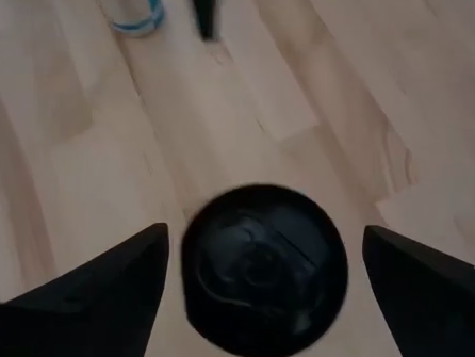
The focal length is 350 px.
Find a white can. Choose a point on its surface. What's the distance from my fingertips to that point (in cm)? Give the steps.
Where the fingertips would meet: pixel (276, 243), depth: about 11.0 cm
White can: pixel (131, 5), depth: about 32.0 cm
Ahead = object depth - fingertip depth = 32.0 - 11.0 = 21.0 cm
Right of the fingertips: about -11.5 cm
Down from the fingertips: about -18.5 cm
Distance = sqrt(ahead^2 + right^2 + down^2) = sqrt(21.0^2 + (-11.5)^2 + (-18.5)^2) = 30.3 cm
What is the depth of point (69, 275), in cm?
6.8
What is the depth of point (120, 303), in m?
0.069
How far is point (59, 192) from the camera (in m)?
0.294
